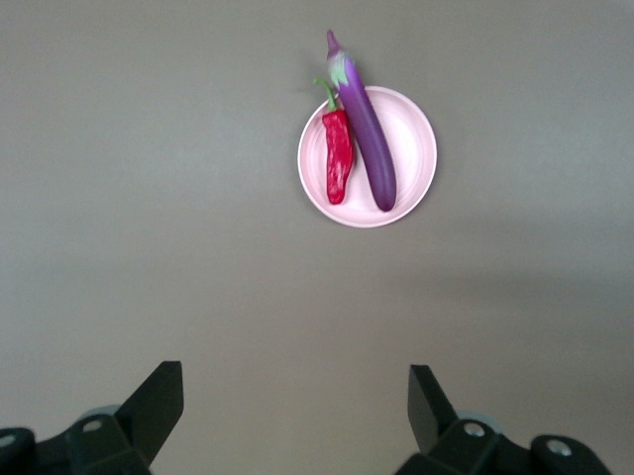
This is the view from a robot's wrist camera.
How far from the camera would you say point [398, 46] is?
~21.6 inches

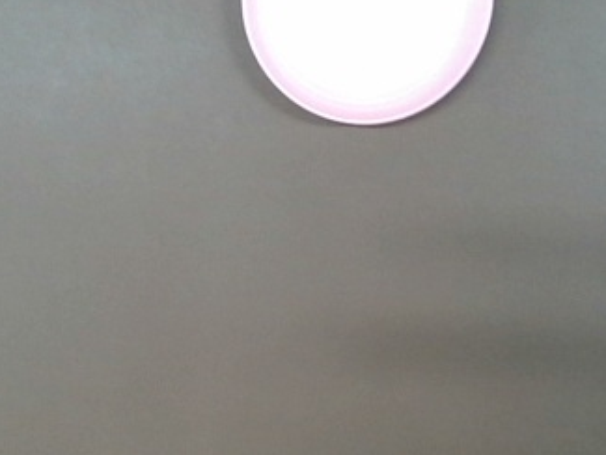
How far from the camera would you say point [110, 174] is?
~24.6 inches

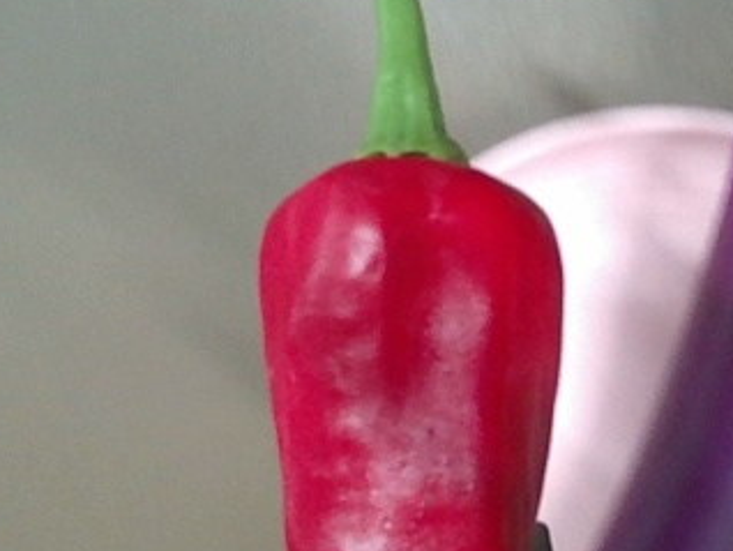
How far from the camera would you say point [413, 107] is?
~4.7 inches

